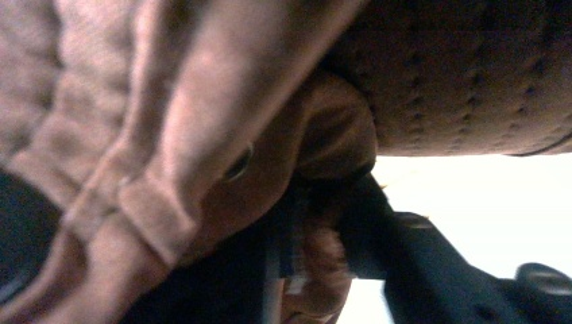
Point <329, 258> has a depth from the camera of 84 millimeters.
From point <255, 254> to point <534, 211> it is 395 millimeters.
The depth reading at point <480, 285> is 51 millimeters.
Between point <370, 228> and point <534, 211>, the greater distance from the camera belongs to point <534, 211>.
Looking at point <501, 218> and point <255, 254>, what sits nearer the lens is point <255, 254>.
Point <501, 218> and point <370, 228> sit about 347 millimeters from each other.
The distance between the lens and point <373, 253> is 72 millimeters.
